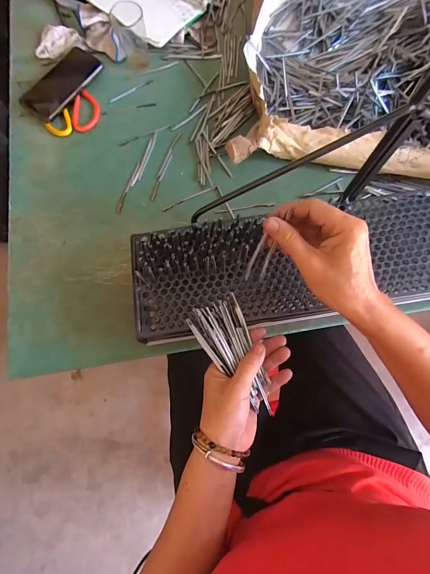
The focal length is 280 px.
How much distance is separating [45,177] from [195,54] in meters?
0.39

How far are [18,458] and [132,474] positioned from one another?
1.256 ft

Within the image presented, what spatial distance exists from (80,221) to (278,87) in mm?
426

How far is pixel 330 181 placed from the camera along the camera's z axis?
0.49m

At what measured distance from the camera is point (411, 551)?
22.1cm

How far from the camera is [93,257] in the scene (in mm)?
474

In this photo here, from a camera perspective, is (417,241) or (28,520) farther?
(28,520)

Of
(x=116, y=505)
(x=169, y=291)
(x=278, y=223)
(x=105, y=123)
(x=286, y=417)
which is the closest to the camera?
(x=278, y=223)

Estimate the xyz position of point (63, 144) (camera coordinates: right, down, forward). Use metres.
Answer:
(-0.286, -0.267, 0.535)

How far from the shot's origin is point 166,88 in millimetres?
554

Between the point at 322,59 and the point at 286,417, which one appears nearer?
the point at 286,417

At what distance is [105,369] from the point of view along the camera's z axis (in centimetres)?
102.2

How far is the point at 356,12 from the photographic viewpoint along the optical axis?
0.55 meters

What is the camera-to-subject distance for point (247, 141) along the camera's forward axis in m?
0.47

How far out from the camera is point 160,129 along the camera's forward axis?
0.54 m

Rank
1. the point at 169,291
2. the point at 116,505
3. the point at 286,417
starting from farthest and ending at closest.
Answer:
the point at 116,505 > the point at 286,417 > the point at 169,291

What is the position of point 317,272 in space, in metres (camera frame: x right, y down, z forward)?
(0.092, -0.013, 0.255)

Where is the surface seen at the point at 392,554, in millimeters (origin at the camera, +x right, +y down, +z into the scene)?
(139, 210, 223)

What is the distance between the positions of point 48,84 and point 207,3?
1.180ft

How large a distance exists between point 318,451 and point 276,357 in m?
0.18

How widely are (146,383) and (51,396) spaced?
34.0cm

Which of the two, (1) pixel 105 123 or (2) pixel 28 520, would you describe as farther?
(2) pixel 28 520

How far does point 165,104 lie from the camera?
54.7 centimetres
